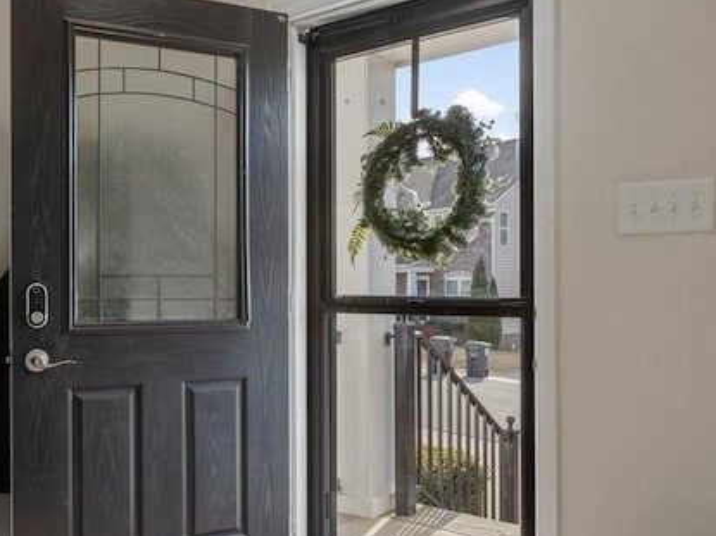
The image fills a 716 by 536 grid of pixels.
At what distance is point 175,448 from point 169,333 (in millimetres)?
369

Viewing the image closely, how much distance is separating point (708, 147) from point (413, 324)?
1067 mm

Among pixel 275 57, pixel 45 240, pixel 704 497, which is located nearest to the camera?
pixel 704 497

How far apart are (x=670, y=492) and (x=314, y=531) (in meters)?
1.30

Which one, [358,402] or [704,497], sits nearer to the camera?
[704,497]

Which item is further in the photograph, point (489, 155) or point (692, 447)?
point (489, 155)

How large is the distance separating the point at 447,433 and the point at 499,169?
89 centimetres

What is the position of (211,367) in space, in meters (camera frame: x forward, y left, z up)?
(2.30, 0.48, -0.33)

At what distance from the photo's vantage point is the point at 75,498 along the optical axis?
2059mm

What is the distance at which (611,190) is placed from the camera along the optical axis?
1.86 meters

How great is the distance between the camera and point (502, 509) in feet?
7.51

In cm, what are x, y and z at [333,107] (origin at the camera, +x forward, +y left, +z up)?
(263, 9, 58)

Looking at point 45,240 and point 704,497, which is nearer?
point 704,497

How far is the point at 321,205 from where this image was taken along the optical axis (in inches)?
102

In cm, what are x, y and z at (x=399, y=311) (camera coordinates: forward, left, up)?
(242, -14, -15)

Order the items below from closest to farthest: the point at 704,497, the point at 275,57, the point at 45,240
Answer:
the point at 704,497
the point at 45,240
the point at 275,57

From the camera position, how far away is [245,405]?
2.35 metres

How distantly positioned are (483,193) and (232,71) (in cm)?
94

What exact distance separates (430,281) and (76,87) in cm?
128

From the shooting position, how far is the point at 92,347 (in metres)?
2.11

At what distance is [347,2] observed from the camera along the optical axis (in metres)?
2.40

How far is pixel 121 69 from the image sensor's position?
224cm

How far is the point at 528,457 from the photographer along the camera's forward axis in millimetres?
2133
